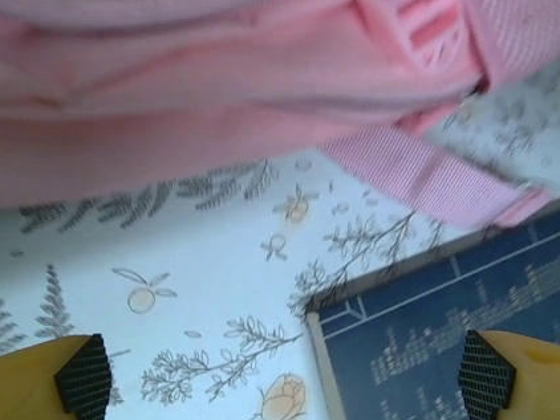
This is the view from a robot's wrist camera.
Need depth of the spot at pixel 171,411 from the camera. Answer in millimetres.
It's 177 millimetres away.
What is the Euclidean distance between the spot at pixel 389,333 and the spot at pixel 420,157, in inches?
Best guess: 2.7 inches.
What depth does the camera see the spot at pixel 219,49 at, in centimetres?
14.1 centimetres.
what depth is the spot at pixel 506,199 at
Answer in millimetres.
230 millimetres from the camera.
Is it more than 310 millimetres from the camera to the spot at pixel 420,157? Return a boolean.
false
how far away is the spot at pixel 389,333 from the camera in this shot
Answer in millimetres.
That's 202 millimetres.
